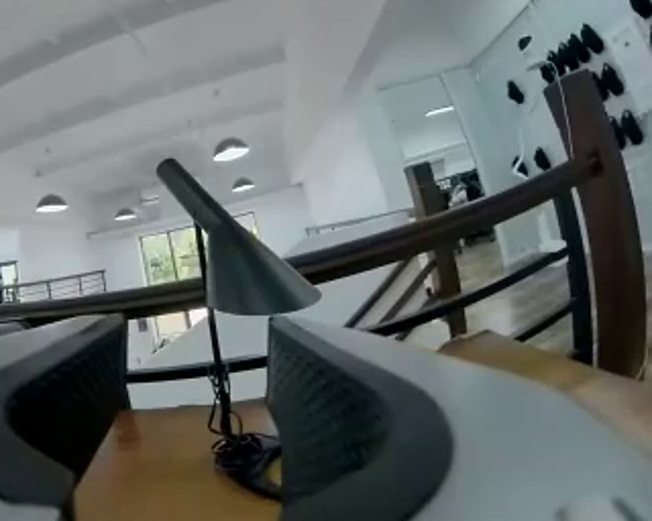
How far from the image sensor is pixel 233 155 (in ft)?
13.333

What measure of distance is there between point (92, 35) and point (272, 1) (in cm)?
227.4

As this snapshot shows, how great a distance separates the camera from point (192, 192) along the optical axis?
44.6 centimetres

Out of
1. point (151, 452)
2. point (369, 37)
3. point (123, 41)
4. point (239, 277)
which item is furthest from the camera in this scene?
point (123, 41)

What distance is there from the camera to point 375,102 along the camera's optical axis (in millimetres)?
3453

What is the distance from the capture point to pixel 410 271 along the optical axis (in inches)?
97.67

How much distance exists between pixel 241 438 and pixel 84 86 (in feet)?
15.255

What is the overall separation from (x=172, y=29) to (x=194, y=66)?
0.931 m

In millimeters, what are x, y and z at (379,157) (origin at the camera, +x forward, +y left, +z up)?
(3457, -637, 1092)

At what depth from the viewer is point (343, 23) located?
2215 mm

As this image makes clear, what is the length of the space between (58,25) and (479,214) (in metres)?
3.940

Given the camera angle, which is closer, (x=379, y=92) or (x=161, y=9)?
(x=161, y=9)

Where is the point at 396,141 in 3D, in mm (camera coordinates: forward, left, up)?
(3473, -846, 1274)

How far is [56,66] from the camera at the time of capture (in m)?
2.193

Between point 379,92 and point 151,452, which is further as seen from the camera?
point 379,92

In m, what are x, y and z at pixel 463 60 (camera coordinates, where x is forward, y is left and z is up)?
(3.567, -1.942, 2.327)

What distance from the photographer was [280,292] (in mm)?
407

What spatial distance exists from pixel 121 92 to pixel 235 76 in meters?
1.844

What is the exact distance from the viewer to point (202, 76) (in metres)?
3.747

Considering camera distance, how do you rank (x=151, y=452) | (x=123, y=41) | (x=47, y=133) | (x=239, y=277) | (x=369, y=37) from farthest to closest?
(x=47, y=133) → (x=123, y=41) → (x=369, y=37) → (x=151, y=452) → (x=239, y=277)

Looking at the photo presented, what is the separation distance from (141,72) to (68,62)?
1080mm

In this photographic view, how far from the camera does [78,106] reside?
321.6 centimetres
